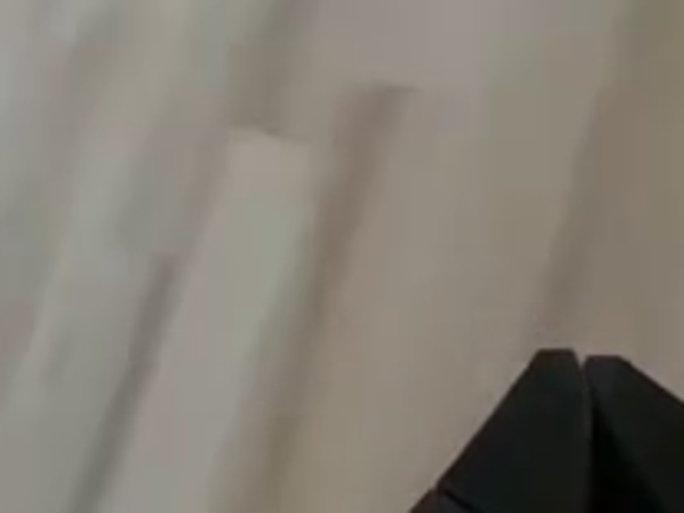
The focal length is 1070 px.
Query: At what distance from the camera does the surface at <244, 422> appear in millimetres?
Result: 347 millimetres or so.
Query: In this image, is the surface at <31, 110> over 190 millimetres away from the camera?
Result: yes
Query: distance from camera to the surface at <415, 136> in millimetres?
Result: About 329 millimetres from the camera.
